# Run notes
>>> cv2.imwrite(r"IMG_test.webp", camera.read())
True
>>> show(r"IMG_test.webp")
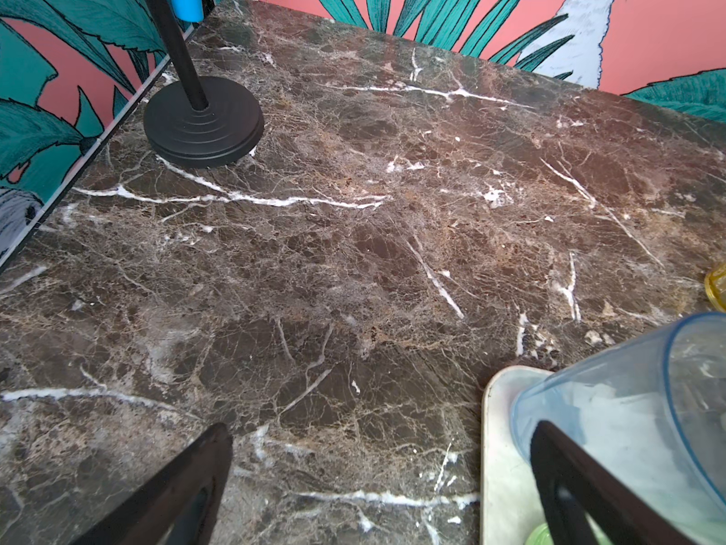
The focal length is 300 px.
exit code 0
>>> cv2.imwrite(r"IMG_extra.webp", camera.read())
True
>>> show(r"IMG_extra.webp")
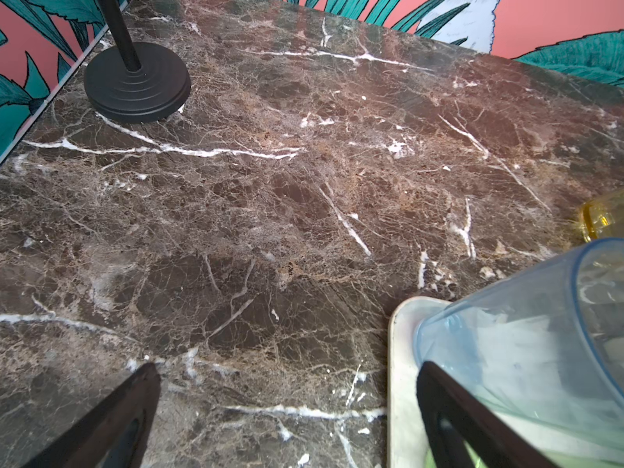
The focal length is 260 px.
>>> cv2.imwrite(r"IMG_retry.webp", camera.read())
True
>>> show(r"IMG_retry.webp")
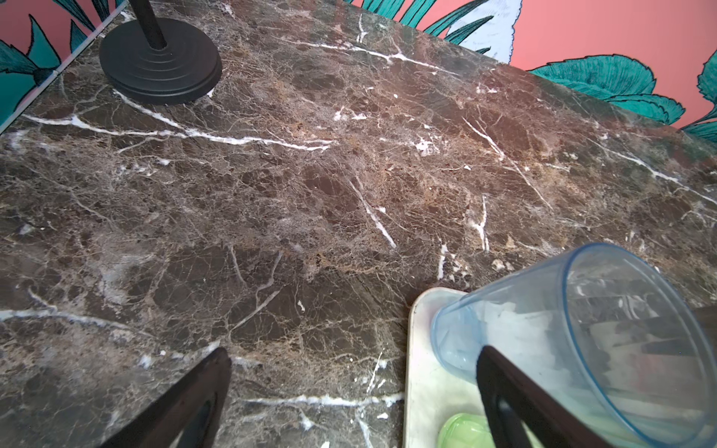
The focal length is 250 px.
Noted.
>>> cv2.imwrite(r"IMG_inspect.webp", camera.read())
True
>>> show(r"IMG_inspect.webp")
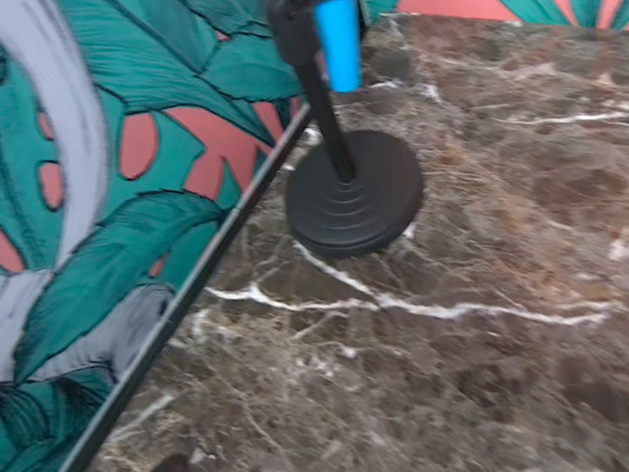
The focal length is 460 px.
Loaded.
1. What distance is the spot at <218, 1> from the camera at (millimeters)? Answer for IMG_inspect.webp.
~405 millimetres
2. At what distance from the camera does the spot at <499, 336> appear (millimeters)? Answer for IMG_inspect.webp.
~276 millimetres
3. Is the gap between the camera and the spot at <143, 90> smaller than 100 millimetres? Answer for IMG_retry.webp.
no
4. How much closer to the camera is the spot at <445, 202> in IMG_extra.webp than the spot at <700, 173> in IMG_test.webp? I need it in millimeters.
62 millimetres
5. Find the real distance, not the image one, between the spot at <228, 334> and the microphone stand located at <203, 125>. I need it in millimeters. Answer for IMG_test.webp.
~199 millimetres
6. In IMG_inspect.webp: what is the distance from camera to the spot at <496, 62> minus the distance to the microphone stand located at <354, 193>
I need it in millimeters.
~59 millimetres
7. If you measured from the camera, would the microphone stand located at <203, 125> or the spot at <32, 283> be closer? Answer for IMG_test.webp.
the spot at <32, 283>
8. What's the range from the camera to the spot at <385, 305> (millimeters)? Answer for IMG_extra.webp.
~253 millimetres
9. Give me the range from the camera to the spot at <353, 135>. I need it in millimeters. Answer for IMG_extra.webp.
~330 millimetres
